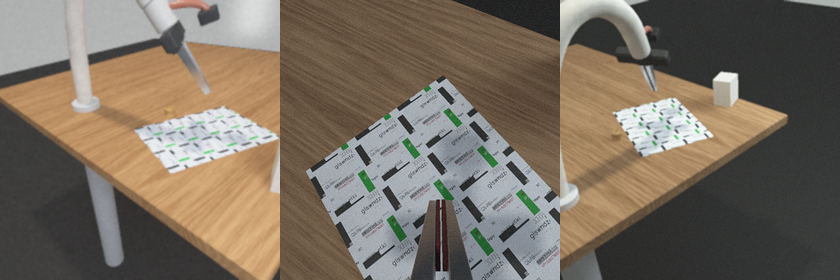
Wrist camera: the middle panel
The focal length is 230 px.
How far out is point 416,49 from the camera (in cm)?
32.3

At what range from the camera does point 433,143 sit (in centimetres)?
27.2

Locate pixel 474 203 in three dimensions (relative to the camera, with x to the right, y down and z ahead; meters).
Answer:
(0.059, 0.068, 0.242)

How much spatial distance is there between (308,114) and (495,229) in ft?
0.888

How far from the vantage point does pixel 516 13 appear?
1.328 metres

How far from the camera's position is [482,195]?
0.243 metres

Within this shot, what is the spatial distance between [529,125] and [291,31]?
0.379 m

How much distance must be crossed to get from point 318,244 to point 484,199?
0.185 m

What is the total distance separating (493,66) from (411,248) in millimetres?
243

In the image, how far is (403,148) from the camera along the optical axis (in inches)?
10.83

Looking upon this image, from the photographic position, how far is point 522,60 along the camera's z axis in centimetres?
29.2

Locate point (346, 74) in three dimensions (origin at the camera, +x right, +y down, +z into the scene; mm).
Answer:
(-102, -92, 326)

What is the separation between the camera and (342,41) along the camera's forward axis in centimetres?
34.8

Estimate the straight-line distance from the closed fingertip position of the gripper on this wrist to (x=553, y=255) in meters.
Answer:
0.154

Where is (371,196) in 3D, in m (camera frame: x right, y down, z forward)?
(-0.054, 0.064, 0.262)

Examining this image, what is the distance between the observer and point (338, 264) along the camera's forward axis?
24.3cm

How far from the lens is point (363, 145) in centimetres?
28.5

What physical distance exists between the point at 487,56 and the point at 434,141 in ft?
0.460

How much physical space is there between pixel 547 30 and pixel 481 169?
1.372m
